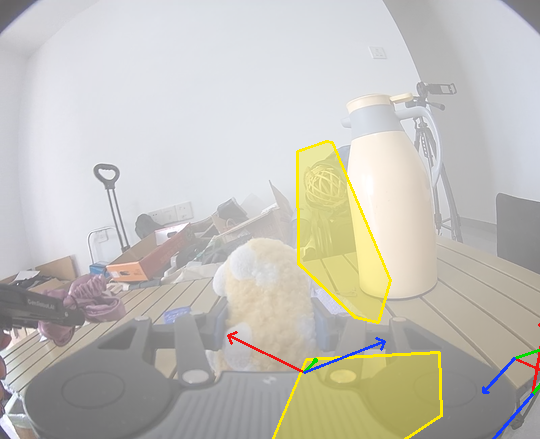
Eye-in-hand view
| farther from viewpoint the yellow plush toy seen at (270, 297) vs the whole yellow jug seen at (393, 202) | the whole yellow jug |
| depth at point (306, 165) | 1.174 metres |
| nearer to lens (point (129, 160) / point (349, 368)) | point (349, 368) |
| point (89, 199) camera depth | 1.255 metres |
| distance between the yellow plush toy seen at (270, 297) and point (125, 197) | 1.435 metres |
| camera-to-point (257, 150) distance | 1.176 metres |
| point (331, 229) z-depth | 0.736 metres |
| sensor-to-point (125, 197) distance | 1.250 metres |
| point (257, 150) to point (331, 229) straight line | 0.656 metres |
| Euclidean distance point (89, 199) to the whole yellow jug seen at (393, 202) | 1.624 metres |
